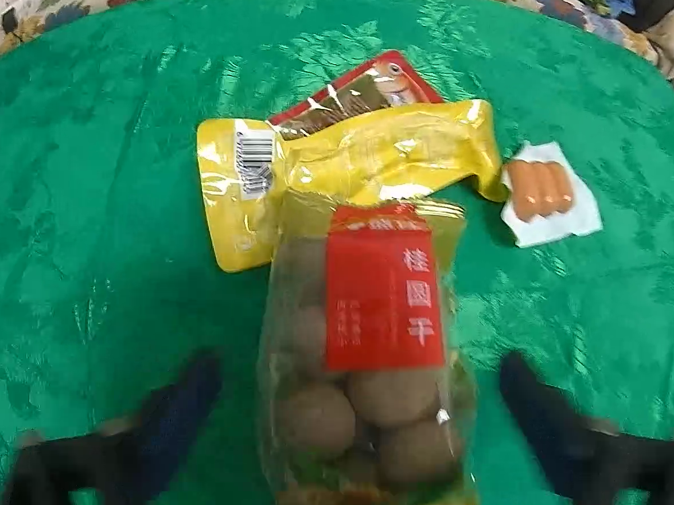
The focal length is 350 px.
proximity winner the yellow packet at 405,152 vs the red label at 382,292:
red label
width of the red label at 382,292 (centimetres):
3
